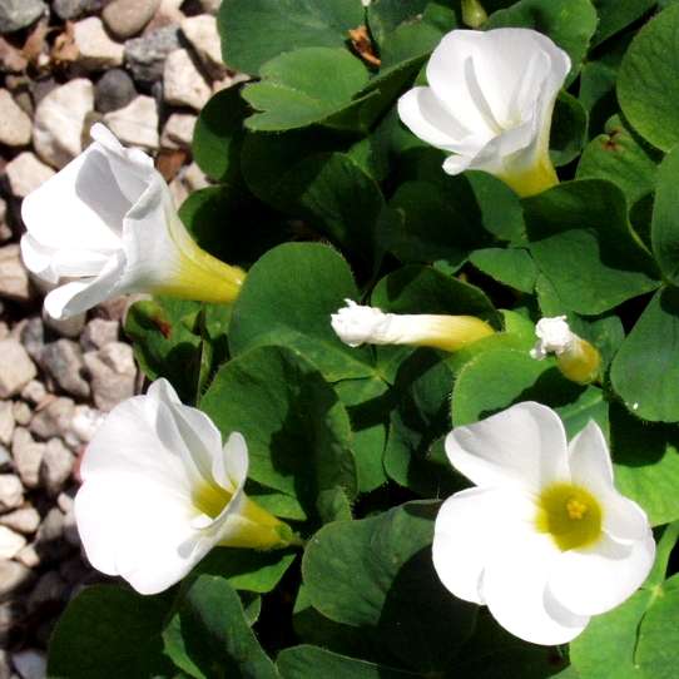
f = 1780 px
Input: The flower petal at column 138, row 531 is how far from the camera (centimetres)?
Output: 28.1
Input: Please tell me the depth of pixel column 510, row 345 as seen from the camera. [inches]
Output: 11.2
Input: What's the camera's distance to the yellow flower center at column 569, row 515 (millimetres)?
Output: 264
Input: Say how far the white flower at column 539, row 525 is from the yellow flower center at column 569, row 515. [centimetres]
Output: 0.5
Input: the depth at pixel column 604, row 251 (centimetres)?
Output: 28.5
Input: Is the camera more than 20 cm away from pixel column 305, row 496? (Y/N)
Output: Y.
